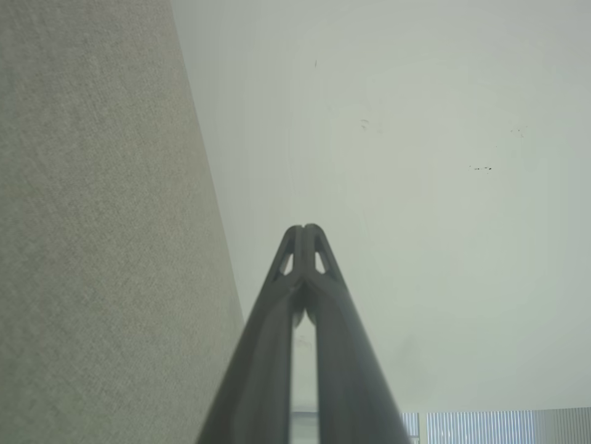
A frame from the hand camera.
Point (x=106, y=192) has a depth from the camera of 7.6 inches.
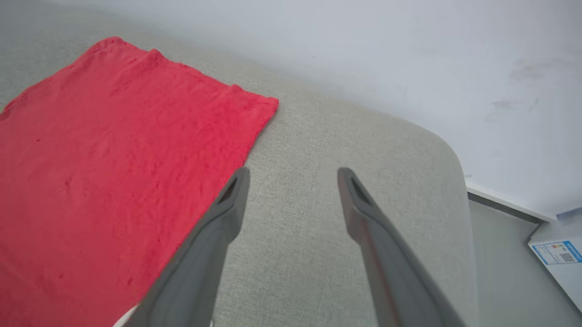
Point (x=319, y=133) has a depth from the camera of 14.1 inches.
